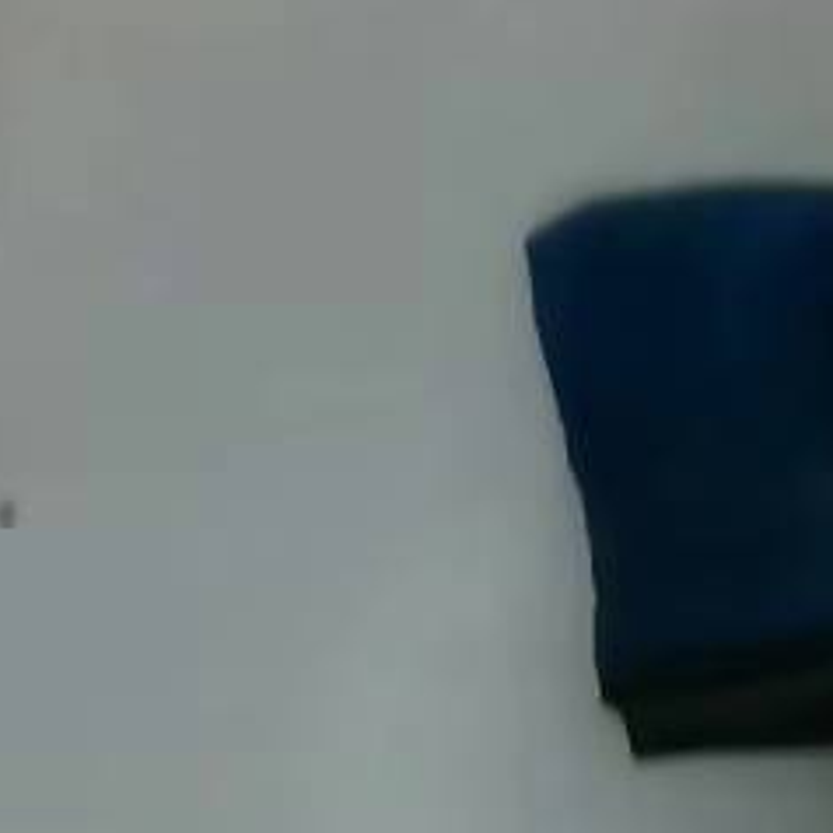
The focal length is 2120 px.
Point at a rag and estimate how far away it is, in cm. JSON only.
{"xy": [799, 456], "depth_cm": 42.9}
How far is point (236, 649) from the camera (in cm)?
45.5
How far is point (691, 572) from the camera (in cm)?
43.6
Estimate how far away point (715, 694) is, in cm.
44.1
